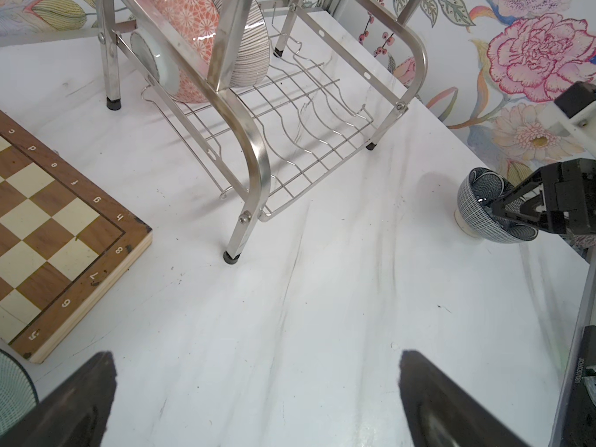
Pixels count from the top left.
Operator: What is the true 3D distance from the striped bowl seen at (253, 55) to pixel (366, 382)? (in cm) Digits only.
Robot: 33.1
Operator: What is the true 3D distance from the red-latticed bowl seen at (188, 15) to pixel (70, 267)? (in cm) Digits only.
Robot: 21.7
Operator: What is the true 3D distance from pixel (199, 207) to pixel (309, 114)? (in cm) Digits only.
Robot: 25.1
Operator: What is the true 3D distance from pixel (345, 137) to pixel (74, 97)? (in cm) Digits only.
Robot: 37.9
